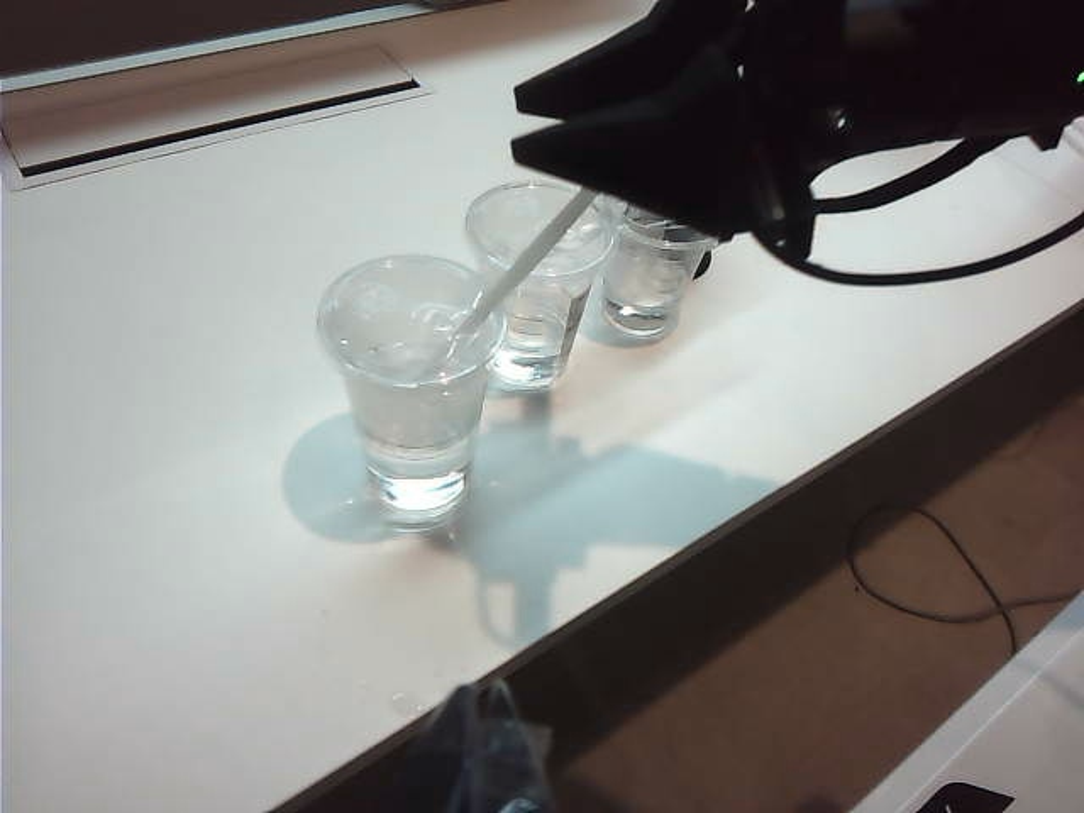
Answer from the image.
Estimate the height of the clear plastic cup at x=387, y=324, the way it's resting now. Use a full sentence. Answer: As it sits, the clear plastic cup at x=387, y=324 is 6 inches tall.
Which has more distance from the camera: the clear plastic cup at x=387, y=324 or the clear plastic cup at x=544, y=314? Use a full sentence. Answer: Seen from the camera, of the clear plastic cup at x=544, y=314 and the clear plastic cup at x=387, y=324 the further one is the clear plastic cup at x=544, y=314.
